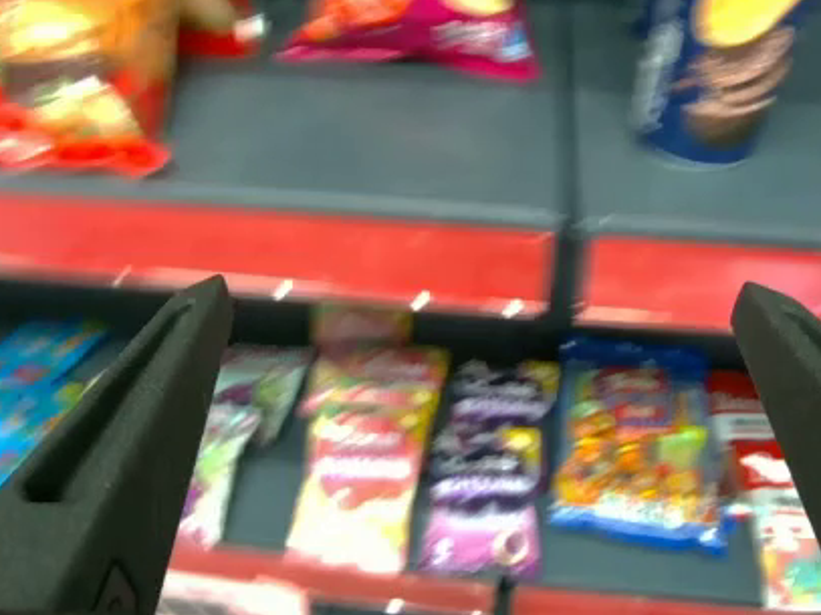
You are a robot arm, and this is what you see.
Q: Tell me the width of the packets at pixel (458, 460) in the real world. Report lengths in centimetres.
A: Around 11.7 centimeters, I'd say.
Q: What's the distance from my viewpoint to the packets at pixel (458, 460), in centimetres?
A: Roughly 68.5 centimeters.
